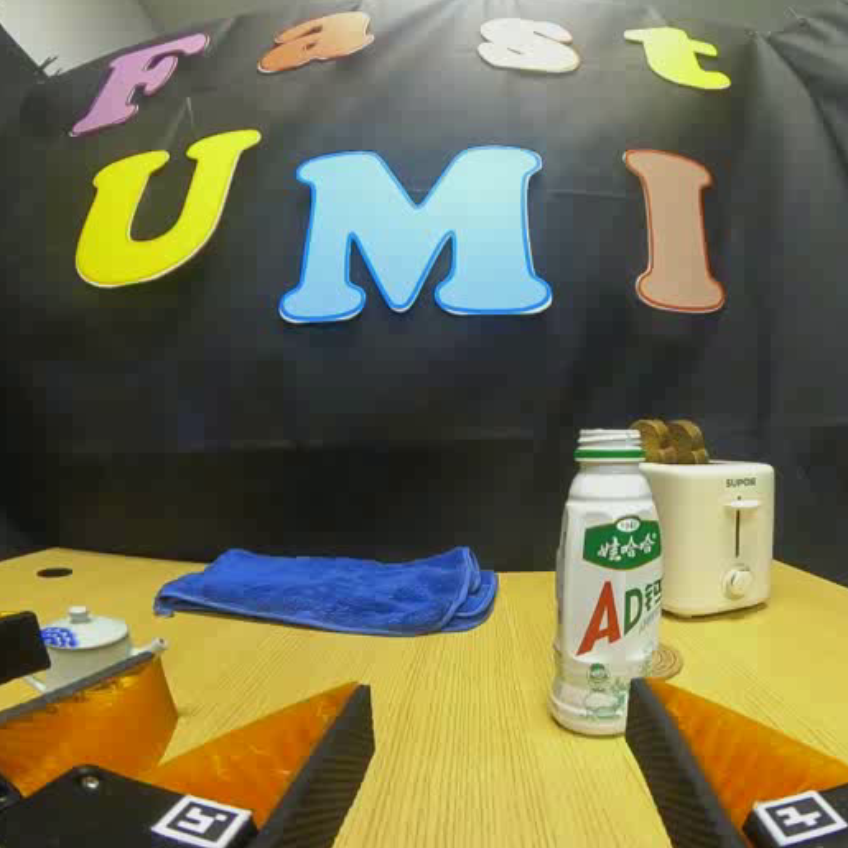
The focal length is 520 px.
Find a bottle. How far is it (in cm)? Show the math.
Position in the image: (606, 573)
Edge pixels: (557, 579), (661, 584)
Apparent size = sqrt((661 - 557)^2 + (584 - 579)^2) = 104 px
True size: about 5.8 cm
Depth = focal length * true size / apparent size = 520 * 5.8 / 104 = 29.0 cm
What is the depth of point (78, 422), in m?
0.619
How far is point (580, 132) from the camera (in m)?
0.669
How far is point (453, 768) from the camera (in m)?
0.245
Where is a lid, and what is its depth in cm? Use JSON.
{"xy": [88, 631], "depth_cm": 23.9}
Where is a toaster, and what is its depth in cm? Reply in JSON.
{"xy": [710, 496], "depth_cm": 45.9}
